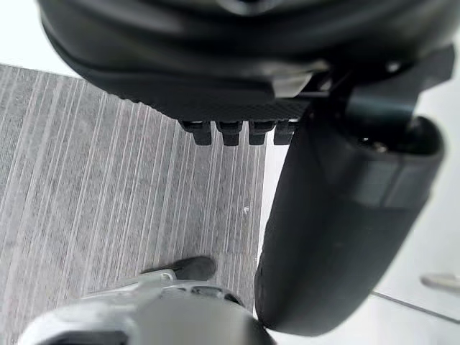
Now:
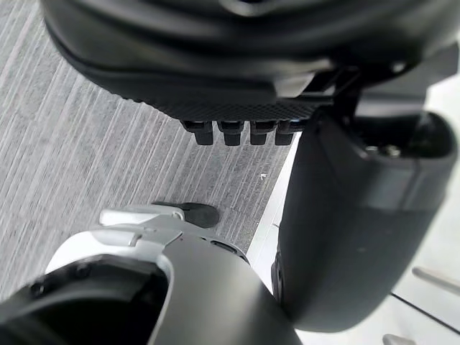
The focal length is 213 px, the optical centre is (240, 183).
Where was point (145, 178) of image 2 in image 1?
[127, 250]
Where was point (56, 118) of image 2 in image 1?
[19, 216]
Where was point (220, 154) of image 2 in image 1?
[198, 202]
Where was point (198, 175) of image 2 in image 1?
[181, 228]
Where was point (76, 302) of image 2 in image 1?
out of view
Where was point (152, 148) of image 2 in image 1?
[127, 216]
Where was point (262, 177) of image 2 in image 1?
[246, 211]
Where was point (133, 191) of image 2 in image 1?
[117, 267]
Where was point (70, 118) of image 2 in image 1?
[34, 211]
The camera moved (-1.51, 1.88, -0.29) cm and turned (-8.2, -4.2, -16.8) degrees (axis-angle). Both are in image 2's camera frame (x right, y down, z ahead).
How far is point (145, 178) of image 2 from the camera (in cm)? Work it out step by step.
In image 1: (127, 250)
Lens distortion: small
Corrected for the turn = (127, 250) rotated by (8.2, 4.2, 16.8) degrees = (139, 186)
Disparity in y = 186 − 178 = 8 px, too small to triangulate
Depth ≈ 58.0 cm
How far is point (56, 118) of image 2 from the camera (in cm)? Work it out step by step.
In image 1: (19, 216)
Lens distortion: small
Corrected for the turn = (19, 216) rotated by (8.2, 4.2, 16.8) degrees = (51, 126)
Disparity in y = 126 − 118 = 8 px, too small to triangulate
Depth ≈ 53.7 cm
